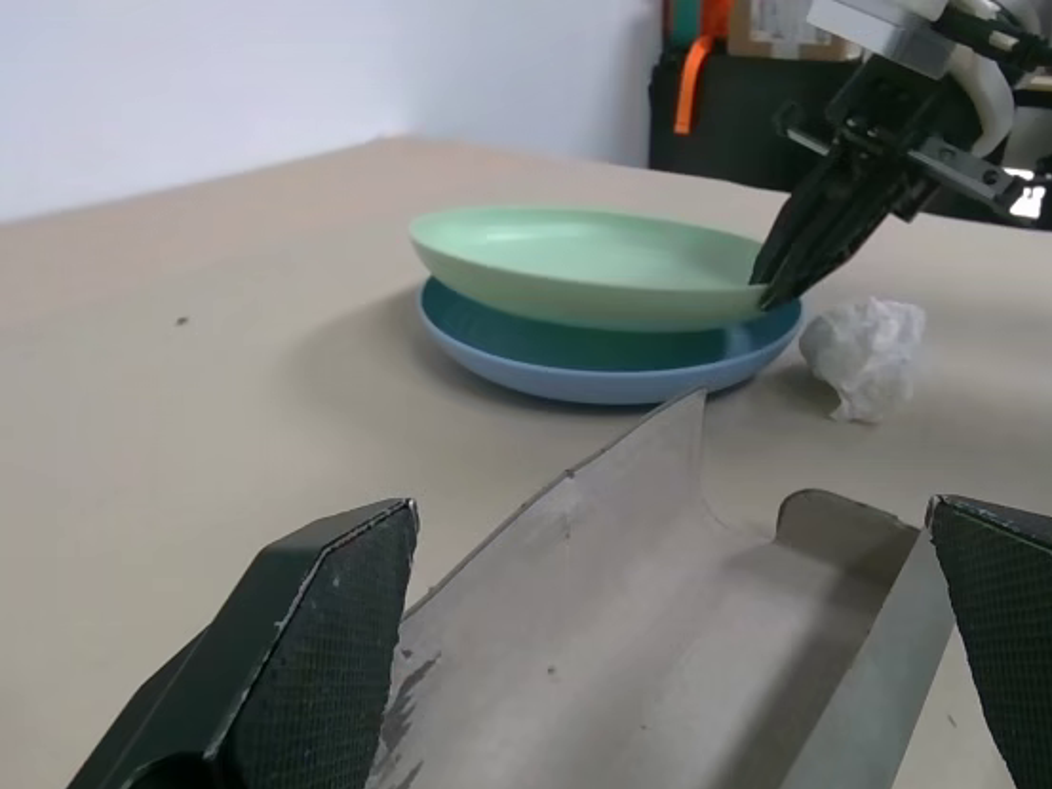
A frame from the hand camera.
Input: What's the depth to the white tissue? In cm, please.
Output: 30.5 centimetres
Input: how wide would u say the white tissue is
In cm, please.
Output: 4.5 centimetres
